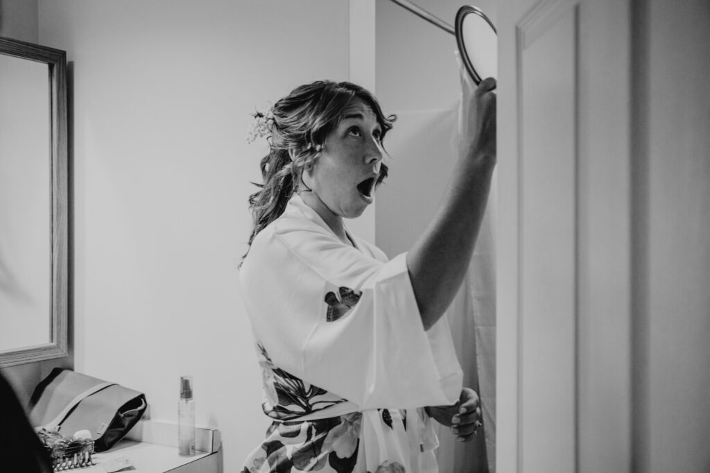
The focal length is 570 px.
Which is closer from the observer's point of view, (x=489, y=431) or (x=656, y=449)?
(x=656, y=449)

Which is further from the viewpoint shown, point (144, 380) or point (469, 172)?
point (144, 380)

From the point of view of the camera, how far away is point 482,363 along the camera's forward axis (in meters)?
1.42

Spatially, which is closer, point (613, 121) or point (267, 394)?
point (613, 121)

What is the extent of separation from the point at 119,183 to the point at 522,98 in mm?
1524

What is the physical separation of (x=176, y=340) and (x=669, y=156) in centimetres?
153

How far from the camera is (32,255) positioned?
1.82m

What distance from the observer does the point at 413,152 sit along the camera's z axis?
1.61 metres

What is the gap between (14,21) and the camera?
189 centimetres

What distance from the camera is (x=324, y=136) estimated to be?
96cm

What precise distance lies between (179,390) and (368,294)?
1.19 metres

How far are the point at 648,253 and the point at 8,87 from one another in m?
1.96

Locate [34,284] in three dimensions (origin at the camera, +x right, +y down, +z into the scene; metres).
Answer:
(-1.02, 0.15, 1.82)

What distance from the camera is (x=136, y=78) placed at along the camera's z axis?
1750 mm

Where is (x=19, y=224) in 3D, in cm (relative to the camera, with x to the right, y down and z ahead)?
(-107, -4, 181)

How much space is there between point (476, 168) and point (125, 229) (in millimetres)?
1442

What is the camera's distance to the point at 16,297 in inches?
70.7

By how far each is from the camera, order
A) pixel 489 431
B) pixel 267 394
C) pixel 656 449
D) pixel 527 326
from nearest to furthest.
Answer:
1. pixel 656 449
2. pixel 527 326
3. pixel 267 394
4. pixel 489 431

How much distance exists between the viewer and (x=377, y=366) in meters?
0.65

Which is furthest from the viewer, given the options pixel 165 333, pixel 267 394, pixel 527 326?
pixel 165 333

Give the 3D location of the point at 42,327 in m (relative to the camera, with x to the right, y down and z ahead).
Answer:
(-1.00, 0.29, 1.82)

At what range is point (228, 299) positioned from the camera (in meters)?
1.58

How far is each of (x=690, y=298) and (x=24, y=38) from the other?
2.16 m
